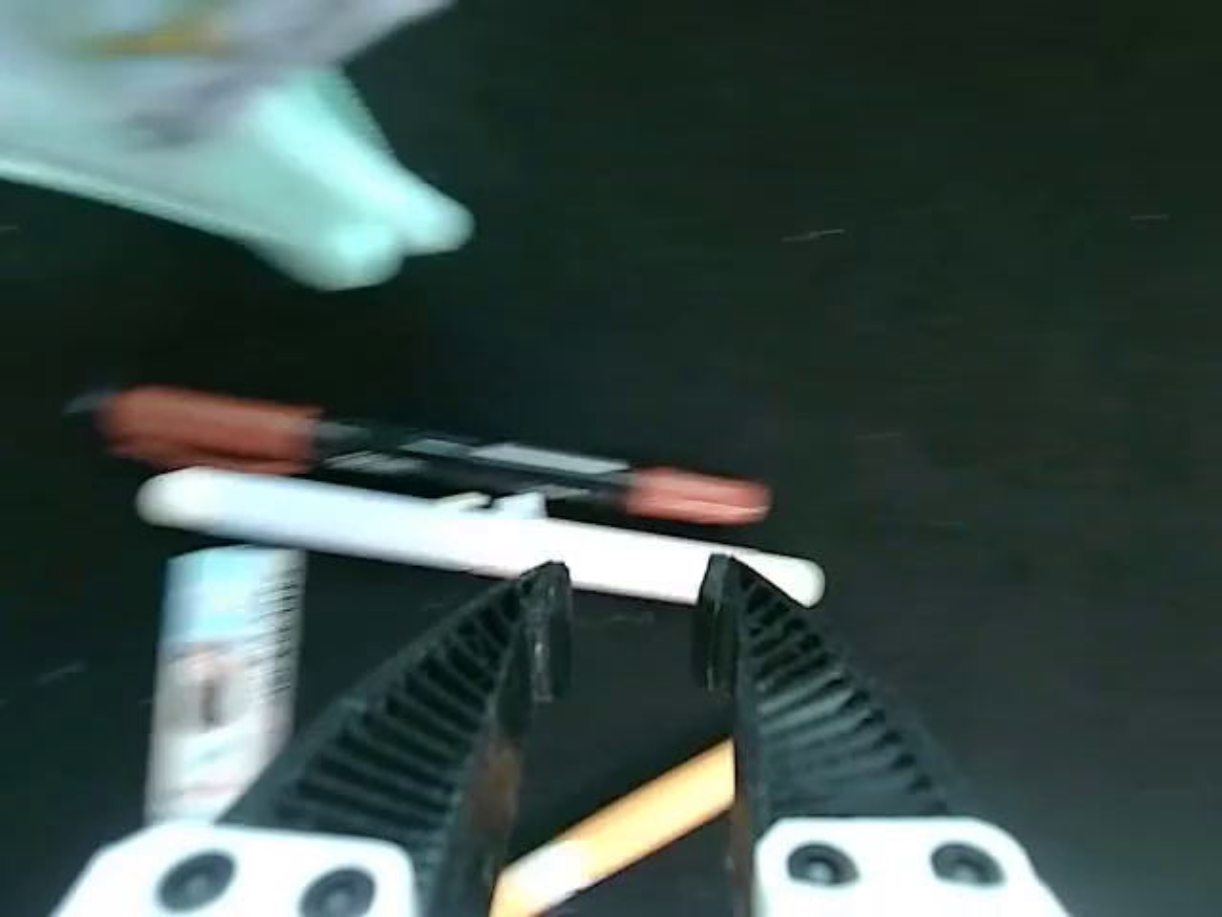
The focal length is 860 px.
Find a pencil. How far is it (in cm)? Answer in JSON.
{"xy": [611, 841], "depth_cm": 18.7}
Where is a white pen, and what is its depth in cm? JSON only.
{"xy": [480, 541], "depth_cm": 19.2}
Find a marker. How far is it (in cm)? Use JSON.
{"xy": [422, 457], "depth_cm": 19.5}
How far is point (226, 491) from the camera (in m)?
0.19
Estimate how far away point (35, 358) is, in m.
0.20
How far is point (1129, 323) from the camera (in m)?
0.22
